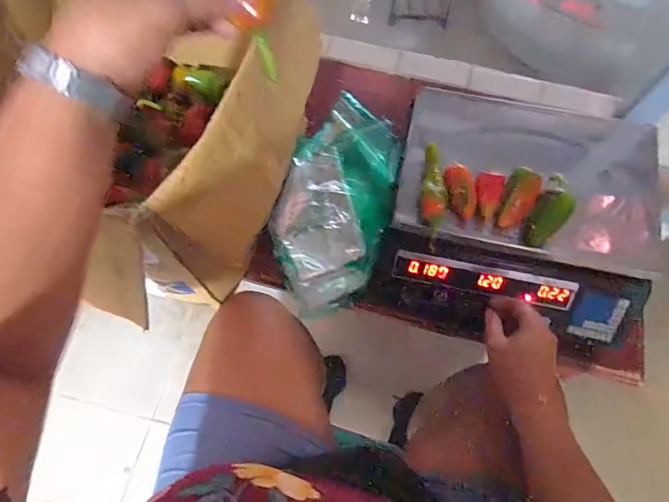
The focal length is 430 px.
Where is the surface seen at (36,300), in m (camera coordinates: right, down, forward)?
(-0.193, 0.032, 0.276)

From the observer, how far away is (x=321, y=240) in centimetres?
66.6

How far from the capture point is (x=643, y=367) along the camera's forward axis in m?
0.578

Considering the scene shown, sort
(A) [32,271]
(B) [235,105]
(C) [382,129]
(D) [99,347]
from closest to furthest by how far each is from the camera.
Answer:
1. (A) [32,271]
2. (B) [235,105]
3. (D) [99,347]
4. (C) [382,129]

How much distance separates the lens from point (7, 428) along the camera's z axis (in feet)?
0.879

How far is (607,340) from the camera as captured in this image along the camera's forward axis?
1.866 feet

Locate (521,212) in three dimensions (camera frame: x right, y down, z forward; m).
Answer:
(0.238, -0.049, 0.541)

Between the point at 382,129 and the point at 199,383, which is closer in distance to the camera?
the point at 199,383

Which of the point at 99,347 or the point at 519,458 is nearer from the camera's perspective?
the point at 519,458

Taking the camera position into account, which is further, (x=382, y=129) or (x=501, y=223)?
(x=382, y=129)

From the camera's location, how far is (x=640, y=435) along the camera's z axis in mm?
561

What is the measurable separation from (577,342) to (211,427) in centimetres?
47.9

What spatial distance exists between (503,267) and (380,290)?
16.5 centimetres

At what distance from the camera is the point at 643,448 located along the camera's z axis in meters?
0.552

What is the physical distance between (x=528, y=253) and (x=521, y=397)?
0.196 m

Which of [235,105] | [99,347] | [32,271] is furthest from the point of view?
[99,347]

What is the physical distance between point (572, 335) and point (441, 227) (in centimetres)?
22.9

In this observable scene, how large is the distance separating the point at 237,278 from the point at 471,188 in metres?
0.338

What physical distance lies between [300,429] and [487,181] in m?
0.386

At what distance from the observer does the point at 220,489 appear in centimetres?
25.2

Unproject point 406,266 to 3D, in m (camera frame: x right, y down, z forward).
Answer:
(0.098, 0.021, 0.577)

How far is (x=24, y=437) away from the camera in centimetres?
27.5

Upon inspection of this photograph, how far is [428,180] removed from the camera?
55.8cm
